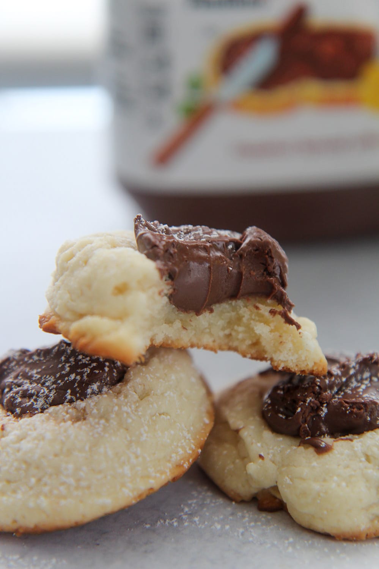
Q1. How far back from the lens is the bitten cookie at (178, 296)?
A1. 16.9 centimetres

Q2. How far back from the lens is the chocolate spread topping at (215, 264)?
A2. 17.1 centimetres

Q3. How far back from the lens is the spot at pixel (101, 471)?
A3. 16.6 centimetres

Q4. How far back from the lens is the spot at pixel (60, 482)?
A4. 16.5 centimetres

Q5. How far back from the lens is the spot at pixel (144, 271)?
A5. 16.4 centimetres

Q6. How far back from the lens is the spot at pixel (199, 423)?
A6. 18.2 centimetres

